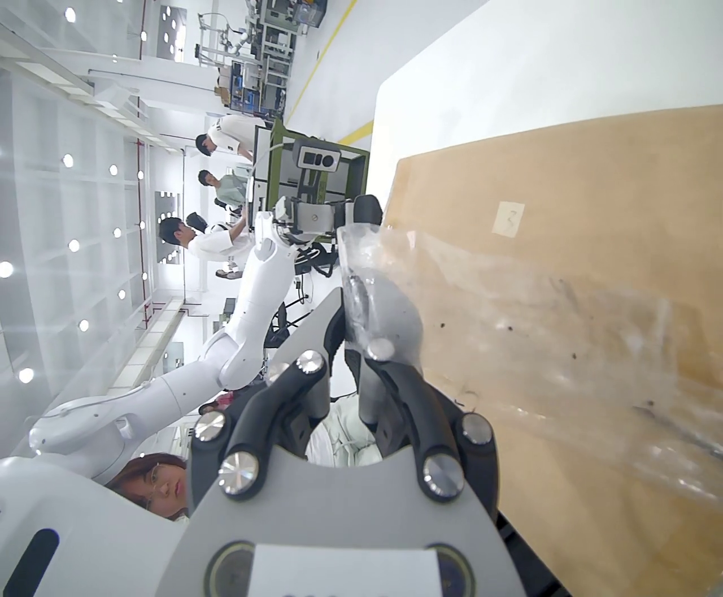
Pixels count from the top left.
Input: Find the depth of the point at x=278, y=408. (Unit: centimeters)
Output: 7.1
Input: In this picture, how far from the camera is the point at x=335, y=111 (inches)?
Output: 113.7
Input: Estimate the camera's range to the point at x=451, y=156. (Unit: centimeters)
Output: 21.3
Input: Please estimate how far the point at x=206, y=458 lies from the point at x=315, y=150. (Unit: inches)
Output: 15.6
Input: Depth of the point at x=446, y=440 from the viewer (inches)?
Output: 2.4
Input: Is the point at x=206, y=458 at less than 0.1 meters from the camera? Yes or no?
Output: yes
